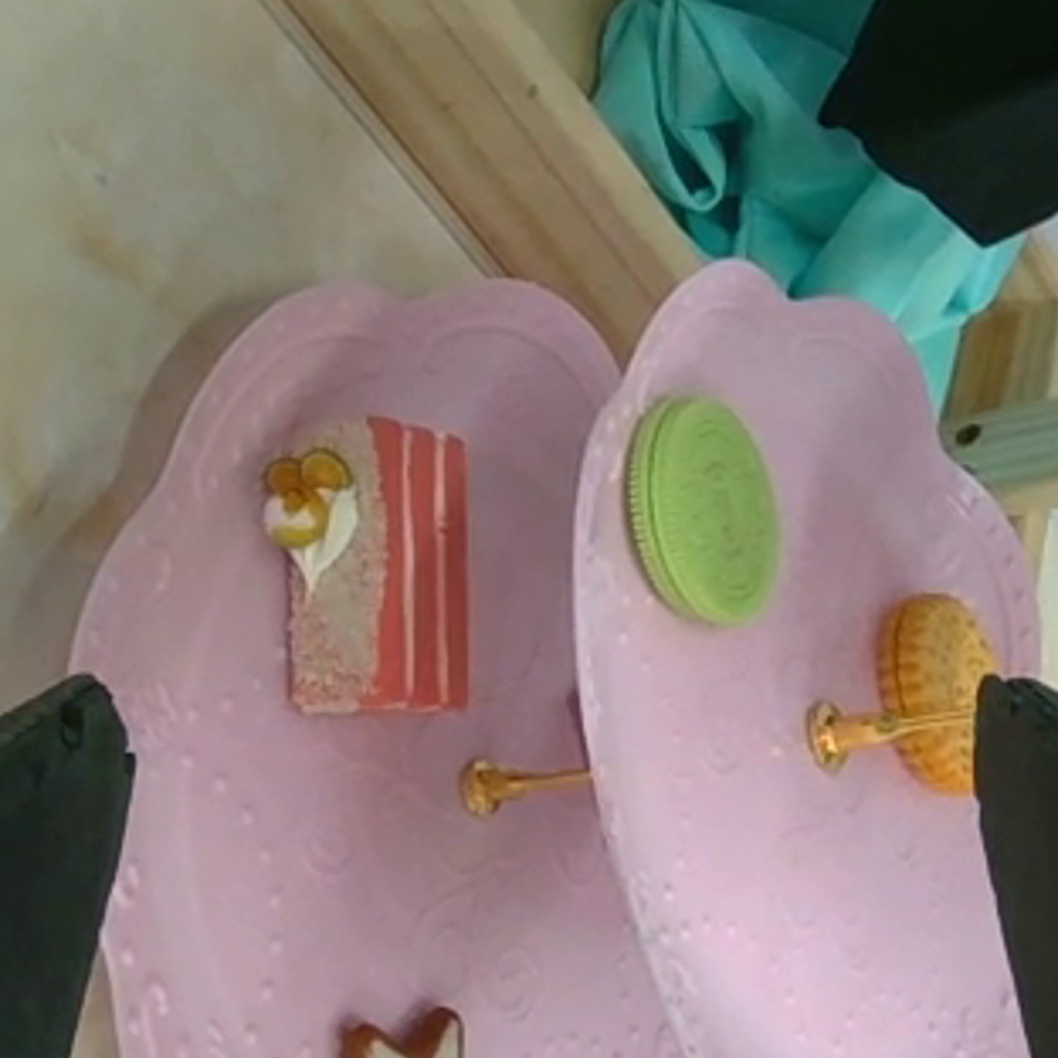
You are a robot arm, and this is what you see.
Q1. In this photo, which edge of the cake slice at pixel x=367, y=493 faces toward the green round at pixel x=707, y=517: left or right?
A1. Right

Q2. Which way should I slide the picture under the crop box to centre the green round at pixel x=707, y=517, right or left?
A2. Left

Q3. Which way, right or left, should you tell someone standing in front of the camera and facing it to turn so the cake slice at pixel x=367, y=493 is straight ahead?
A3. Right

